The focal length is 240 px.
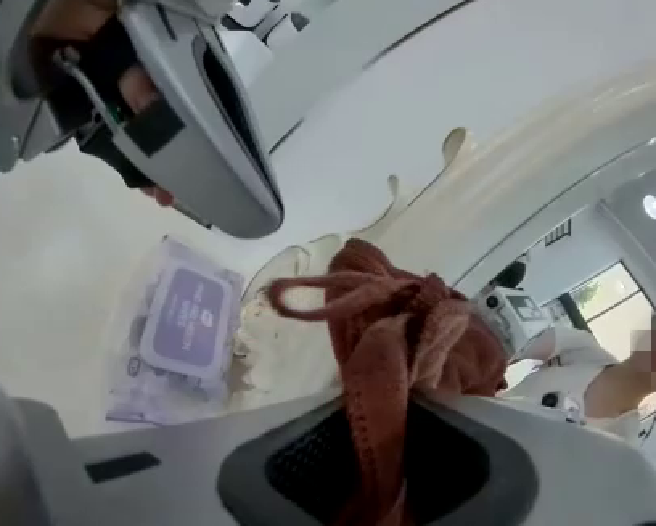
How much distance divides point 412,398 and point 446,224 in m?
0.086

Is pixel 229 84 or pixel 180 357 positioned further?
pixel 180 357

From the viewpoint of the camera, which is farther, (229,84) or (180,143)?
(229,84)

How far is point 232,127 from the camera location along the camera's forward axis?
9.2 centimetres

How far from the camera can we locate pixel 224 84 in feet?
0.342

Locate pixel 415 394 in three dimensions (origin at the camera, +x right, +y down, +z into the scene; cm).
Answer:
(3.1, 5.1, 8.2)

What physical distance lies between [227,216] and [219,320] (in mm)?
148

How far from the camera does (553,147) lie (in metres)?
0.083

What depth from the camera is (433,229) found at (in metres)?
0.120

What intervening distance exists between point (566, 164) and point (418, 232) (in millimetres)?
94

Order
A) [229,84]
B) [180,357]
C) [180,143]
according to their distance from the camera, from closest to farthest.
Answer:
[180,143]
[229,84]
[180,357]

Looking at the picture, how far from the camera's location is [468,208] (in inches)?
4.33

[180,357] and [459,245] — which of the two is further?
[180,357]

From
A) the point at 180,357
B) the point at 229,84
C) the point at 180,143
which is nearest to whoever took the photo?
the point at 180,143

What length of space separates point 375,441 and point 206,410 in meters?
0.192

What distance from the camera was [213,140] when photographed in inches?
3.04

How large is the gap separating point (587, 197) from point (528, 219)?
4.6 cm

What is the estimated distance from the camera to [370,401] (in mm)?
76

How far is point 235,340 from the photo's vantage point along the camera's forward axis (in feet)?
0.731

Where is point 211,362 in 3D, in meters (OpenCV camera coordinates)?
(-0.101, 0.083, 0.199)

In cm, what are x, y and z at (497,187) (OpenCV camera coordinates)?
(8.6, -4.0, 10.2)

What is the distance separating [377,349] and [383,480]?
0.048 m

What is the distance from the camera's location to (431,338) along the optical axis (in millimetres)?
93
